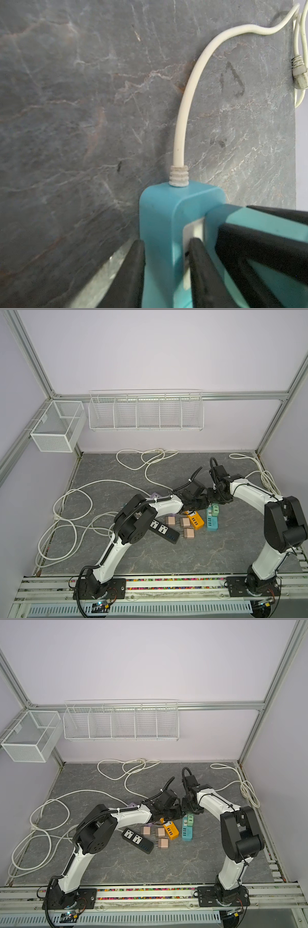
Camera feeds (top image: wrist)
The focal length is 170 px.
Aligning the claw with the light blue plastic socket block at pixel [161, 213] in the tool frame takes 0.0 inches right and 0.7 inches up.
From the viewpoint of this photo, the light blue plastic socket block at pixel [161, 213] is 3.7 inches away.
